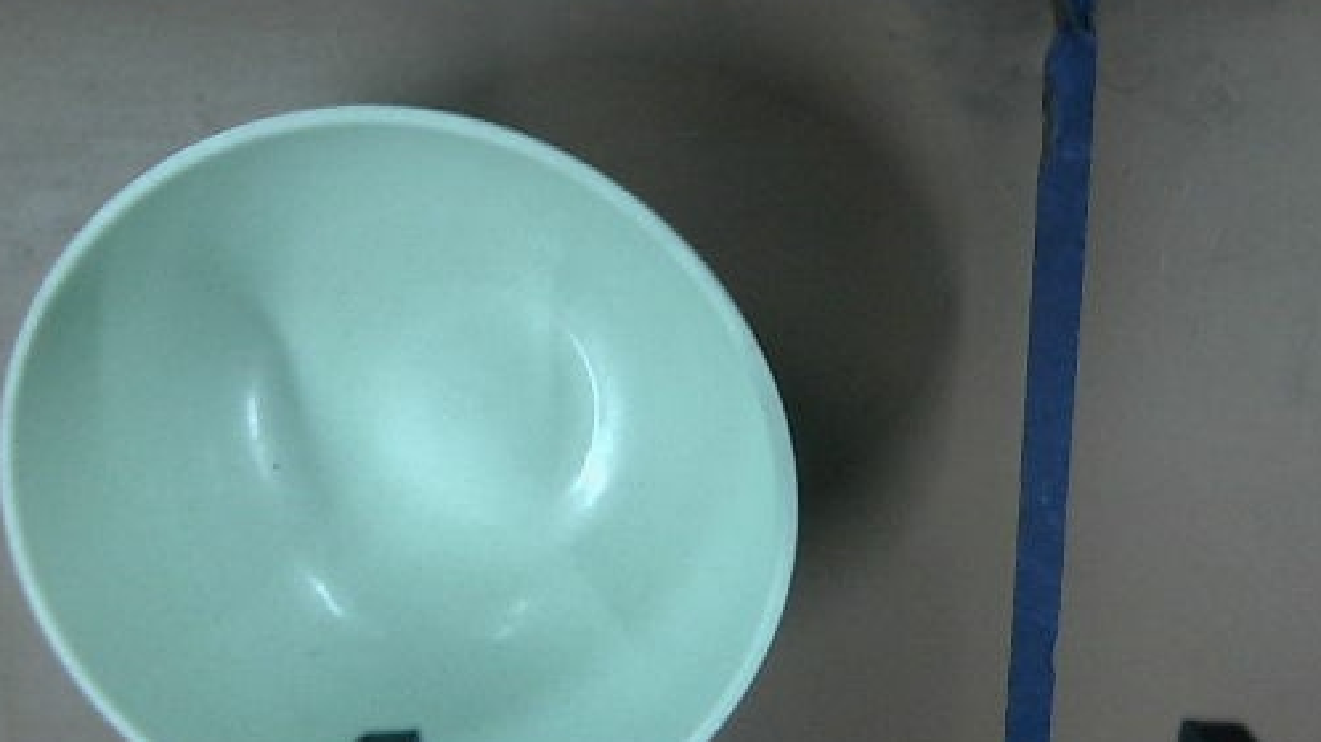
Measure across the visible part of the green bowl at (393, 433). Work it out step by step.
Physical size ~ 13.6 cm
Opposite edges: (2, 422), (795, 533)
Apparent size = sqrt((795 - 2)**2 + (533 - 422)**2) = 801 px
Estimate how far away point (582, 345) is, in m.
0.249
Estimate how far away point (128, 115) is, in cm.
24.6
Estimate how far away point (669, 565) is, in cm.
24.4
